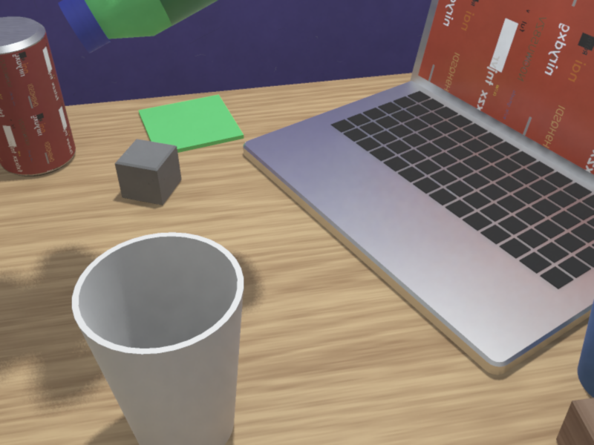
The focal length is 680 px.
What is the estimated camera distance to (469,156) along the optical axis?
596mm

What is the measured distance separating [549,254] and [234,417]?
0.257 m

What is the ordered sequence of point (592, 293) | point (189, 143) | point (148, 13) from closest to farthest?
point (148, 13)
point (592, 293)
point (189, 143)

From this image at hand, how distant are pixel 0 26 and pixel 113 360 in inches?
14.27

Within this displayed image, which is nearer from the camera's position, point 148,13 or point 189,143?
point 148,13

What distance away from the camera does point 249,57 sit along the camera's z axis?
38.41 inches

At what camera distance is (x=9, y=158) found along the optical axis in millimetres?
584

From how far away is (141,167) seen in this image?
21.42 inches

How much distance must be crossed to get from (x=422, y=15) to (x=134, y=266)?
74.8cm

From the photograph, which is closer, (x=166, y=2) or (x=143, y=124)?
(x=166, y=2)

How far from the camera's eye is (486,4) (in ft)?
2.000

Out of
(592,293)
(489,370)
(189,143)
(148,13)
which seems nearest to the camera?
(148,13)

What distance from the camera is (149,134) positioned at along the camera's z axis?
64.2 centimetres

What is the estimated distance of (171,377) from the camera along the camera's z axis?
31.6cm

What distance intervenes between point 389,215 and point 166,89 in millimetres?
553

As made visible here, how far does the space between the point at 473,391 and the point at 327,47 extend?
0.676 meters

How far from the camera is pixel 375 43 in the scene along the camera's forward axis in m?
0.997

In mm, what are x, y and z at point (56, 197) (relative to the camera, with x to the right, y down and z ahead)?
(-203, -21, 575)

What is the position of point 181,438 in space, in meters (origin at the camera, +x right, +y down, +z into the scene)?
(-0.061, 0.114, 0.359)

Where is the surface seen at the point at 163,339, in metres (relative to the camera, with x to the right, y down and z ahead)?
(-0.078, 0.068, 0.399)

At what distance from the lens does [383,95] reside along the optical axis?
68.0 cm

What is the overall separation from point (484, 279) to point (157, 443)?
248 millimetres
